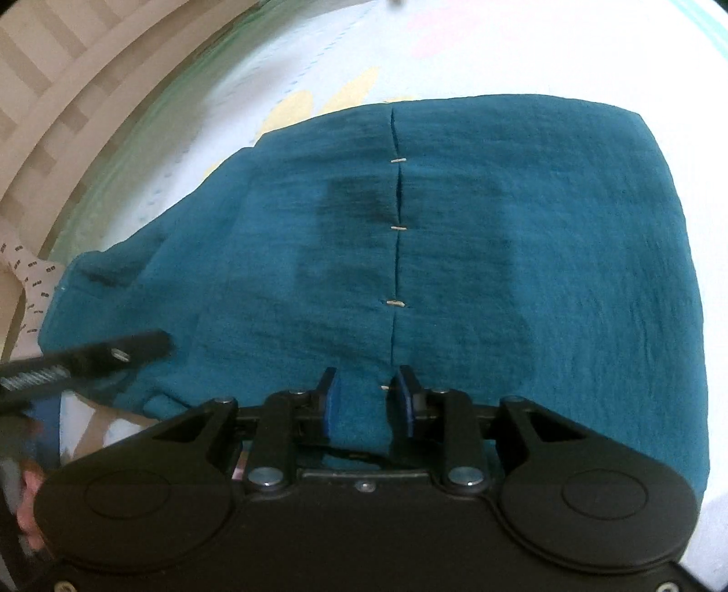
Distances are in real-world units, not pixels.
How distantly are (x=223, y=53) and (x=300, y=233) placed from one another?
0.86m

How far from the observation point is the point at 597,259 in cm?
11.4

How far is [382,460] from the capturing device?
0.11m

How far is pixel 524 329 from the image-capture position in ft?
0.38

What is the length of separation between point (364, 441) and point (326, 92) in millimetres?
315

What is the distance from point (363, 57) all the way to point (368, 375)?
1.133 feet

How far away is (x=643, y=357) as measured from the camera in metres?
0.09

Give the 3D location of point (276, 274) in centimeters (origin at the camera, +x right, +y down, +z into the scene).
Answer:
(-4.6, -1.6, 16.5)

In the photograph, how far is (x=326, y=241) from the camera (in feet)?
0.54

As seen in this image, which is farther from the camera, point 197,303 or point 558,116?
point 197,303

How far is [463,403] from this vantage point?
8.7 cm

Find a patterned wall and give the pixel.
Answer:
(49, 59)

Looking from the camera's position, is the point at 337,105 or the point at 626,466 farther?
the point at 337,105

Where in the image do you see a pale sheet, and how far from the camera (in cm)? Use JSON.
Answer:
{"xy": [318, 54], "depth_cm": 35.9}

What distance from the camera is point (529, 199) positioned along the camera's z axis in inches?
5.27

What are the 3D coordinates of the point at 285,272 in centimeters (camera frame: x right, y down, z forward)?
(-4.1, -1.7, 16.4)

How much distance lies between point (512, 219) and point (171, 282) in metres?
0.20

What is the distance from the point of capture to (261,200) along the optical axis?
0.632ft

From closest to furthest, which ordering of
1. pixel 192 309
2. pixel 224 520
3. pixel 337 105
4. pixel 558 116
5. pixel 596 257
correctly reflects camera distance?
pixel 224 520
pixel 596 257
pixel 558 116
pixel 192 309
pixel 337 105
